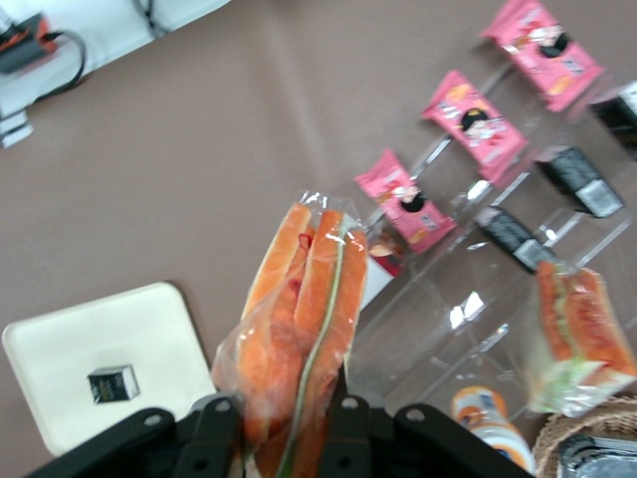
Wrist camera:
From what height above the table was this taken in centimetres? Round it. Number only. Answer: 53
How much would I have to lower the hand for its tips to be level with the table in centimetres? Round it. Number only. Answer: 39
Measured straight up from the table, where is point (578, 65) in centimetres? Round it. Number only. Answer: 7
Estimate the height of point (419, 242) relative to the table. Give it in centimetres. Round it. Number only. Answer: 6
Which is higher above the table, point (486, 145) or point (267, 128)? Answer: point (486, 145)
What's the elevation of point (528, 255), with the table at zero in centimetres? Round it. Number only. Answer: 14
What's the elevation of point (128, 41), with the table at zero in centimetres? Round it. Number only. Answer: 0
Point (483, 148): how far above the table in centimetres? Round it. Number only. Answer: 7
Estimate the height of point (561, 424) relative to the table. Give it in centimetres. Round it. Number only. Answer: 4
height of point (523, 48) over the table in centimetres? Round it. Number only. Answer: 7
